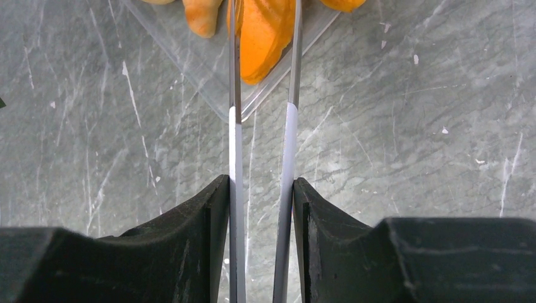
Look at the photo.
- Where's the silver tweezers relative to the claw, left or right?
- Left.
